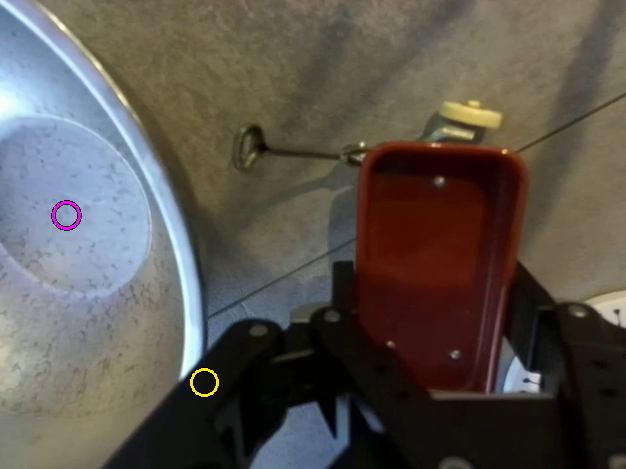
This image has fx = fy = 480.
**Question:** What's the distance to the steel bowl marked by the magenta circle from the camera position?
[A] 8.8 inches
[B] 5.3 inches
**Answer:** A

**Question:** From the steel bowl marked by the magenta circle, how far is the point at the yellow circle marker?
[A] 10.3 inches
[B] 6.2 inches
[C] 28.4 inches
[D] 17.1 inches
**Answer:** B

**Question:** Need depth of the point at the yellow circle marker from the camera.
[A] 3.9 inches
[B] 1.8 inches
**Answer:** A

